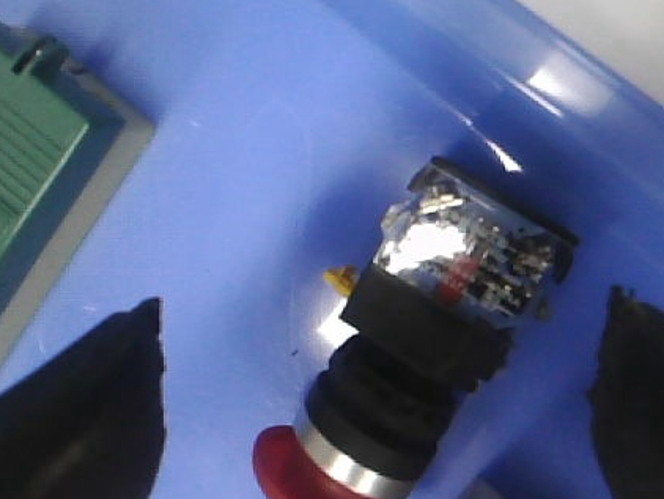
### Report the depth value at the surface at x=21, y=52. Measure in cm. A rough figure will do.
About 17 centimeters.

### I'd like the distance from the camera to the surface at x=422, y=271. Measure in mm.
About 153 millimeters.

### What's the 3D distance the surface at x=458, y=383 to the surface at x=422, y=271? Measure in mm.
About 23 millimeters.

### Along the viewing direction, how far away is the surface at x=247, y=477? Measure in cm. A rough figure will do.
About 20 centimeters.

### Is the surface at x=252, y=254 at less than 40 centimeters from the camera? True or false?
True.

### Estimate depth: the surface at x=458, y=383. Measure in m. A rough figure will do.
About 0.16 meters.

